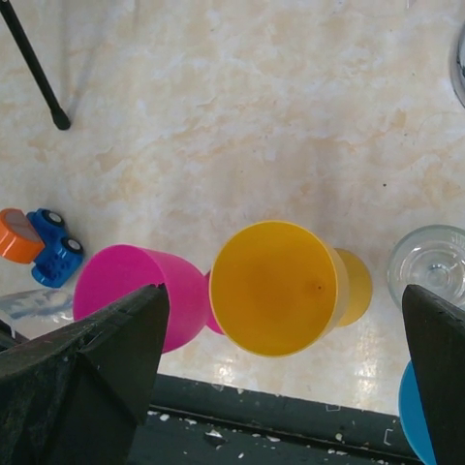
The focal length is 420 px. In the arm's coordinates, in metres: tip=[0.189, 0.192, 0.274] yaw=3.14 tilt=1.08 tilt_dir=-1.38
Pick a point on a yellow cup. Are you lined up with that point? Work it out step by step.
Yellow cup: pixel (291, 286)
Where the gripper would land if it went straight down: (349, 301)
Offset right in the picture ≈ -0.045 m
Offset up in the picture ≈ 0.011 m
Picture right, in the arm's axes = (cos(yaw), sin(yaw)) = (cos(3.14), sin(3.14)) = (-1.000, 0.002)
Picture up, in the arm's axes = (-sin(yaw), cos(yaw)) = (-0.002, -1.000)
Move = offset right × picture right + offset up × picture up = -0.045 × (-1.000, 0.002) + 0.011 × (-0.002, -1.000) = (0.045, -0.011) m
Target = tip + move = (0.189, 0.192) + (0.045, -0.011) = (0.234, 0.181) m
Distance to move = √(0.045² + (-0.011)²) = 0.046 m
Lined up (within 0.02 m)? 0.046 ≥ 0.02, so no
